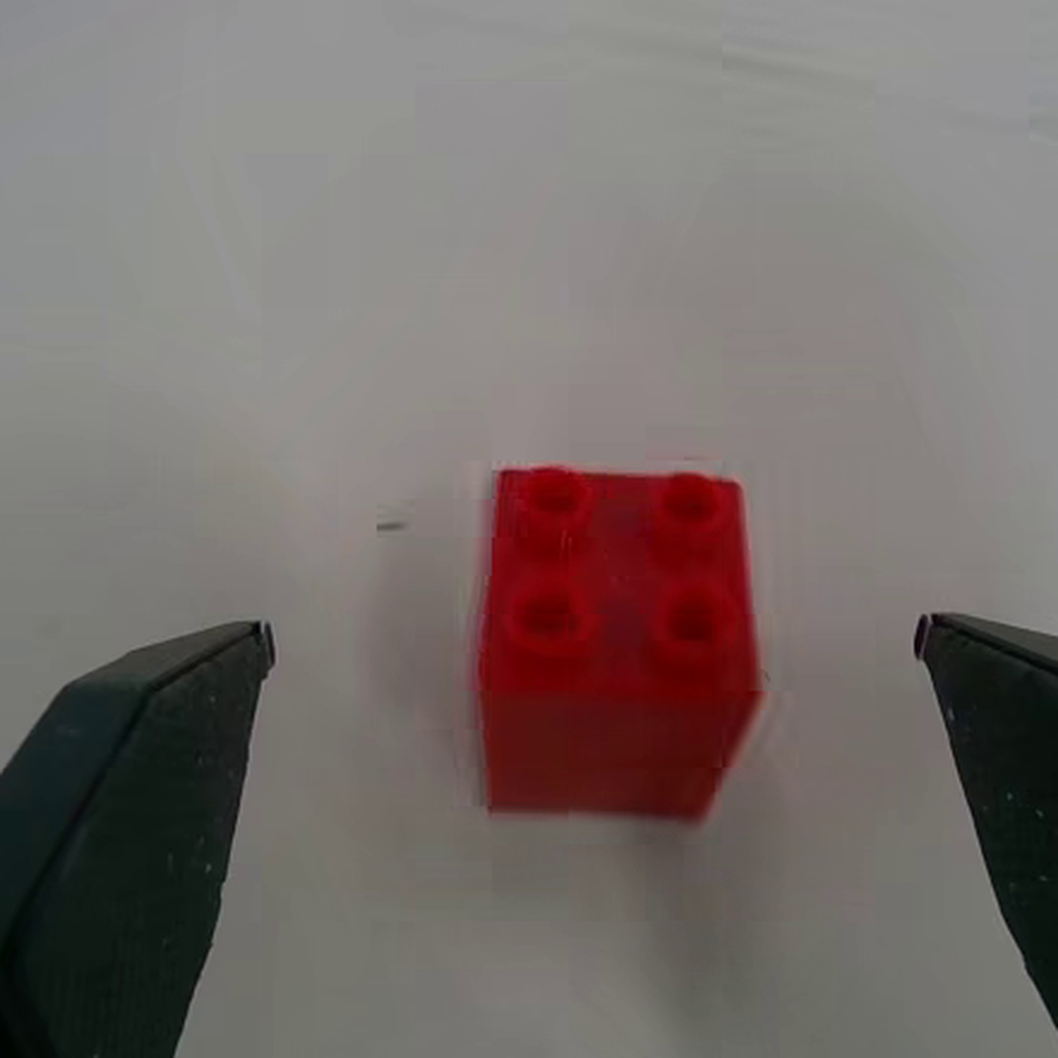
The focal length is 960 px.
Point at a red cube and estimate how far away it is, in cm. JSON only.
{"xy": [620, 665], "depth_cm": 10.0}
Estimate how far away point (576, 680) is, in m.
0.099
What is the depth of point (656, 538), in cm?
10.9
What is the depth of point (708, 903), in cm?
11.9
